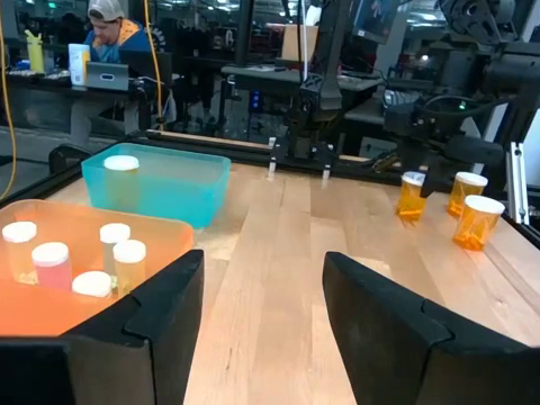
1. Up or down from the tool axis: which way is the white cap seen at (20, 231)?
down
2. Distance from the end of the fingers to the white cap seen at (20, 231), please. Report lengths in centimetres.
28.9 centimetres
